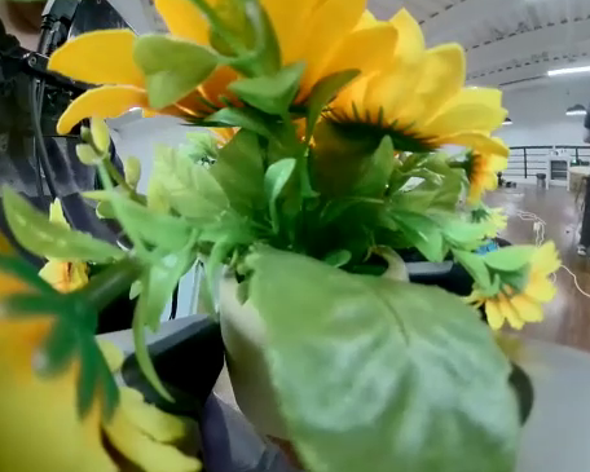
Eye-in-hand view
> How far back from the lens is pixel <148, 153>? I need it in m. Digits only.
2.57
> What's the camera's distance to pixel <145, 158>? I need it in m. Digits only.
2.56
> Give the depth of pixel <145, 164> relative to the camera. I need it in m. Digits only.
2.58
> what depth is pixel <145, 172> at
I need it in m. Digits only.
2.60
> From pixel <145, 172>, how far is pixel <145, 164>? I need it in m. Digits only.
0.12
